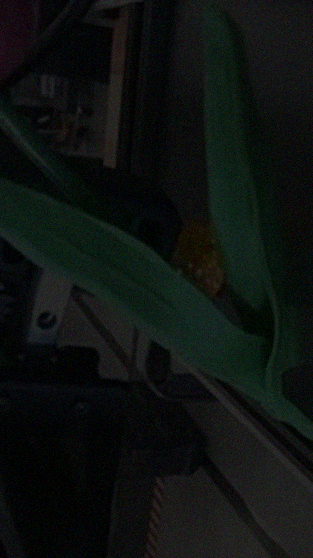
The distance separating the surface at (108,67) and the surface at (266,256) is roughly 100.1cm.
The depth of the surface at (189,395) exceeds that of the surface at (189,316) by 51.4cm.
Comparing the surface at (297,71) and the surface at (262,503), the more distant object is the surface at (262,503).
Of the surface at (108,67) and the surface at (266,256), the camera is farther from the surface at (108,67).
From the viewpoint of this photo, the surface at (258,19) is 53.8cm away.
